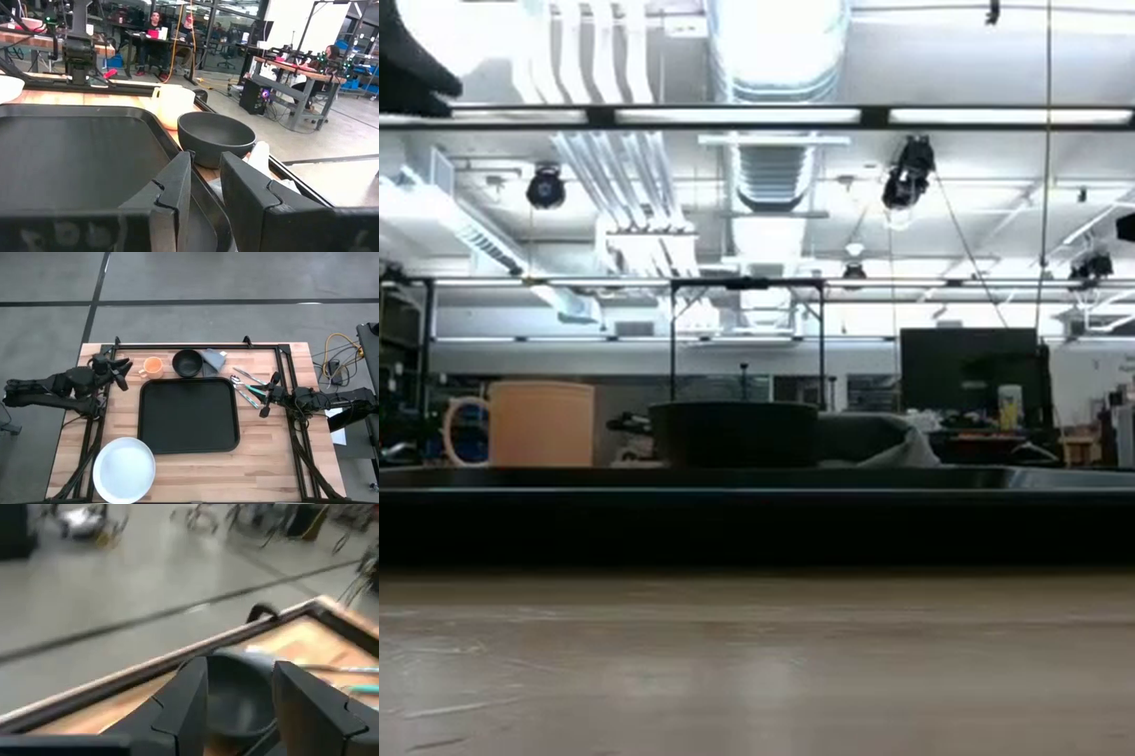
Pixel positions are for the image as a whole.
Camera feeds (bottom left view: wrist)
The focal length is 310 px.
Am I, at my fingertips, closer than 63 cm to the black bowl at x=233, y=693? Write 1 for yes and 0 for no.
1
